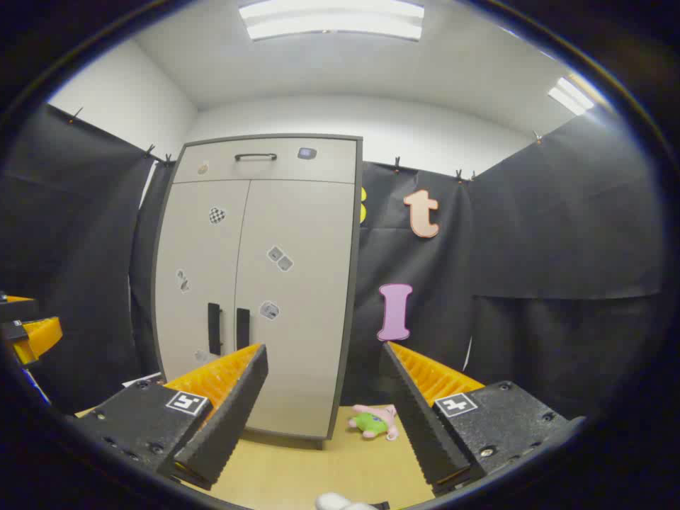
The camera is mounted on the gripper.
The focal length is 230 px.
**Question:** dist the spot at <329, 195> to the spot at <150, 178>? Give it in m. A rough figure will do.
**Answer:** 1.36 metres.

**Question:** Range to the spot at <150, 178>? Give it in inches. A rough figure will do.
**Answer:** 40 inches.

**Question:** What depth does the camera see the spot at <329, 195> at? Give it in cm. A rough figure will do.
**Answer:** 51 centimetres.

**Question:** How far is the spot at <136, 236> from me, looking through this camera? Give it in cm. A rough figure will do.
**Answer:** 94 centimetres.

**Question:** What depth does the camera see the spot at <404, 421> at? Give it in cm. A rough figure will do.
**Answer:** 8 centimetres.

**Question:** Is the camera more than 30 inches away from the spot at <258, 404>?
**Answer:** Nope.

